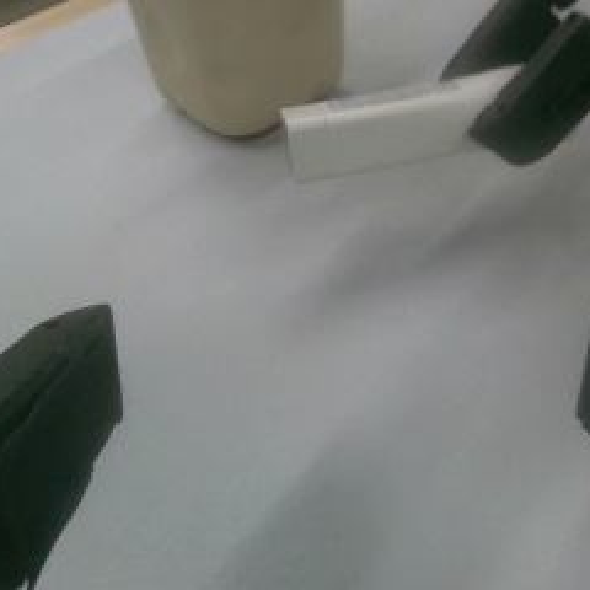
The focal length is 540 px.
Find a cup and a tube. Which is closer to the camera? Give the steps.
Cup: at (239, 57), depth ≈ 22.4 cm
Tube: at (394, 119), depth ≈ 15.5 cm
Depths: 15.5 < 22.4
Answer: tube
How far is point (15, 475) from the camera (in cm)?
6.3
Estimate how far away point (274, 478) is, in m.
0.153
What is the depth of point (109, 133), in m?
0.277
